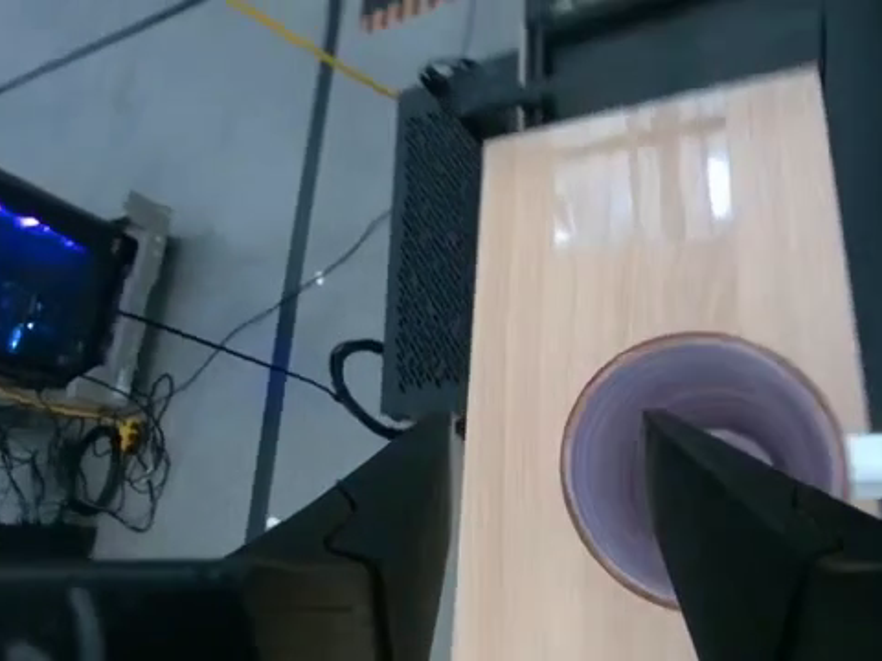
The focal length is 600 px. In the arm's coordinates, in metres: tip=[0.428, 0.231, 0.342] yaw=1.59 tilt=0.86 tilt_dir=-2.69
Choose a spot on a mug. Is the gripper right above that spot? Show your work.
Mug: at (616, 456)
Where the gripper would land: (707, 530)
Error right in the image ≈ -0.015 m
Error up in the image ≈ 0.018 m
Image right, in the arm's axes = (cos(yaw), sin(yaw)) = (cos(1.59), sin(1.59)) = (-0.019, 1.000)
Image up, in the arm's axes = (-sin(yaw), cos(yaw)) = (-1.000, -0.019)
Move = error right × image right + error up × image up = -0.015 × (-0.019, 1.000) + 0.018 × (-1.000, -0.019) = (-0.018, -0.015) m
Target = tip + move = (0.428, 0.231) + (-0.018, -0.015) = (0.410, 0.216) m
Length of the move = √((-0.018)² + (-0.015)²) = 0.023 m
Lined up (within 0.02 m)? 0.023 ≥ 0.02, so no
